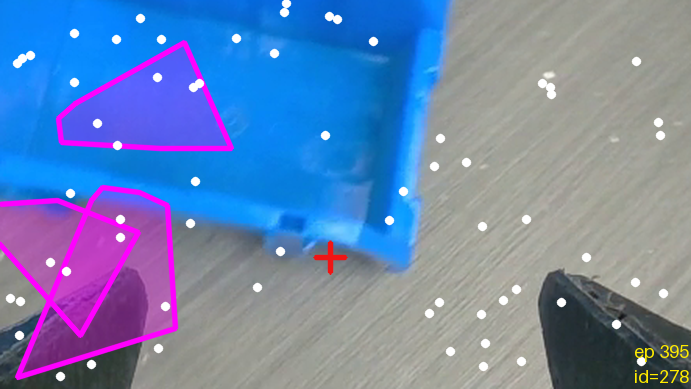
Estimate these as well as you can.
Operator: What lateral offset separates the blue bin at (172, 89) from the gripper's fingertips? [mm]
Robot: 116 left
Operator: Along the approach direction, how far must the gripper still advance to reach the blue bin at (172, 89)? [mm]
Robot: 240
